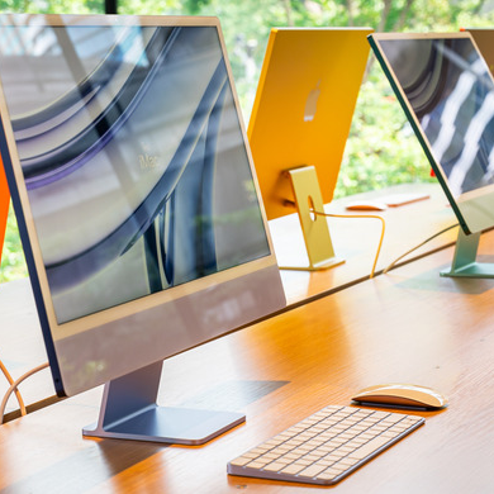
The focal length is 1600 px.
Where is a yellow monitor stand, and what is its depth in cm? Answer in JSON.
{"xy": [312, 221], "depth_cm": 261.7}
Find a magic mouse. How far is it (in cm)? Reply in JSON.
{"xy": [400, 397], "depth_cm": 173.7}
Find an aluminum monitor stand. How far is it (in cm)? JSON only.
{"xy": [152, 417], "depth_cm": 172.6}
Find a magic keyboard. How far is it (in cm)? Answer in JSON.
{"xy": [324, 446], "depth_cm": 161.5}
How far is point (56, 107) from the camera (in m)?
1.589
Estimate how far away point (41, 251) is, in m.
1.542
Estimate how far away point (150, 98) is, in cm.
170.2
